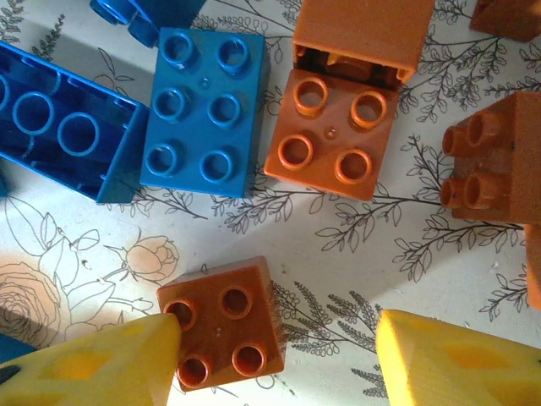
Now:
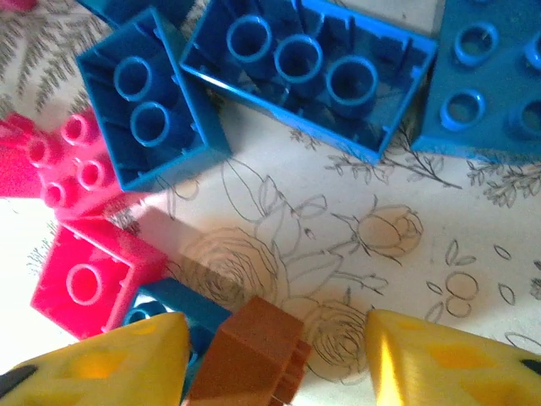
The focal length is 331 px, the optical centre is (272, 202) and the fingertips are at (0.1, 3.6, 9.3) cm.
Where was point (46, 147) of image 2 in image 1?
out of view
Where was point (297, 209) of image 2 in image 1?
[75, 242]
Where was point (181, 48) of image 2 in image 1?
out of view
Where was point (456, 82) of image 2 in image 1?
[162, 136]
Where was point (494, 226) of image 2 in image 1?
[233, 250]
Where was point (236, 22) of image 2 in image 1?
out of view
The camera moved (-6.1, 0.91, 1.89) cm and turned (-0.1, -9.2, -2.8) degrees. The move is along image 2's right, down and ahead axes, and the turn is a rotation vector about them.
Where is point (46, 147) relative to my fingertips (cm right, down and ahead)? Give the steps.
In image 1: out of view, so can't triangulate
Depth by eye ≈ 11.1 cm
Right of the camera = (x - centre x) × depth / focal length = (46 - 272) × 11.1 / 331 = -7.6 cm
Down from the camera = (y - centre y) × depth / focal length = (147 - 202) × 11.1 / 331 = -1.8 cm
From the fingertips = (right, down, depth) - fingertips = (-7.6, -1.8, 11.1) - (0.1, 3.6, 9.3) = (-7.7, -5.4, 1.8) cm
Between the fingers? no
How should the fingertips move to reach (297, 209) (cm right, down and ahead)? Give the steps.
In image 1: (75, 242)
Lens distortion: small
Corrected for the turn = (75, 242) rotated by (0.1, 9.2, 2.8) degrees = (140, 231)
Parallax in x = 140 - 297 = -157 px
Pixels from centre = 140 - 272 = -132 px
Depth = (focal length × move right - pixels from centre × move ahead) / parallax = (331 × (-6.1) - (-132) × 1.89) / (-157) = (-2019.1 - (-249.48)) / (-157) = -1769.62 / (-157) = 11.3 cm
Right of the camera = (x - centre x) × depth / focal length = (297 - 272) × 11.3 / 331 = 0.9 cm
Down from the camera = (y - centre y) × depth / focal length = (209 - 202) × 11.3 / 331 = 0.2 cm
From the fingertips = (right, down, depth) - fingertips = (0.9, 0.2, 11.3) - (0.1, 3.6, 9.3) = (0.8, -3.4, 2.0) cm
Between the fingers? no
